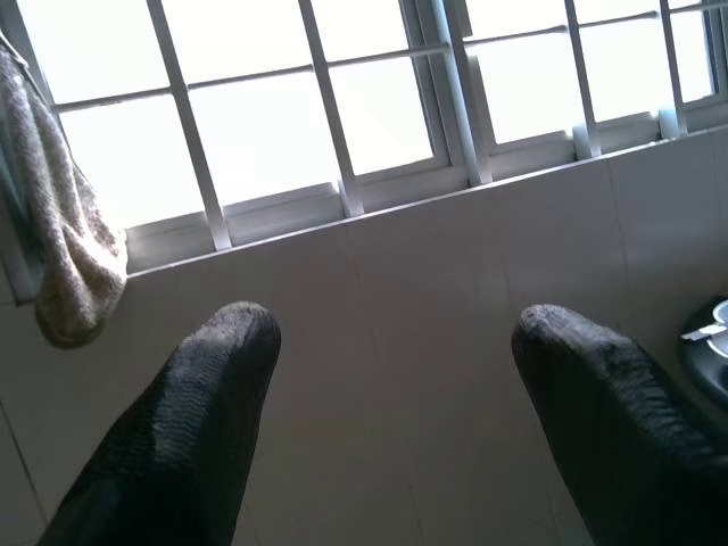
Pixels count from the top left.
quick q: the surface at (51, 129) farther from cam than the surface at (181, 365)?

yes

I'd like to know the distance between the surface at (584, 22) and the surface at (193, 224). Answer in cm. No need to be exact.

About 64 cm.

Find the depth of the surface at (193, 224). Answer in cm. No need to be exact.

Looks like 55 cm.

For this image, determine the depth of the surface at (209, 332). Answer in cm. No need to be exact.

Roughly 8 cm.

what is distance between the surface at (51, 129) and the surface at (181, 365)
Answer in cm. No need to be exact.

My estimate is 48 cm.

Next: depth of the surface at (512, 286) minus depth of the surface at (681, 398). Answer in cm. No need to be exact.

Something like 52 cm.

